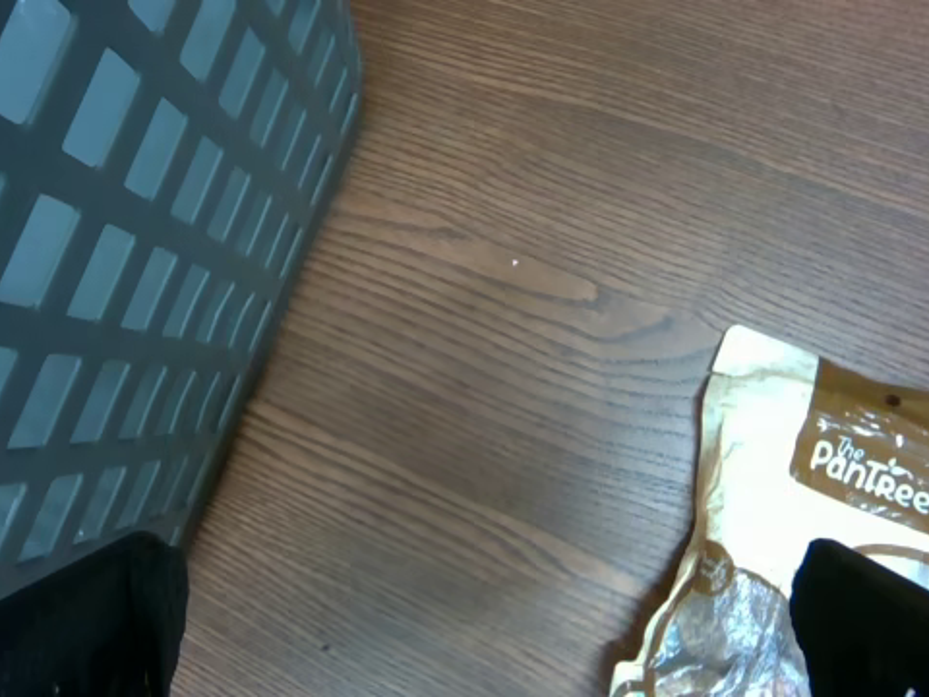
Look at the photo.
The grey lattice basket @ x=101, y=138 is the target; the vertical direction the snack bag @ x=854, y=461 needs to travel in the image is up.
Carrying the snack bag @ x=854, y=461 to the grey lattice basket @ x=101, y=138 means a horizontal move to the left in the frame.
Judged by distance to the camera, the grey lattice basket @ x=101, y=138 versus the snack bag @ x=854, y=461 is closer.
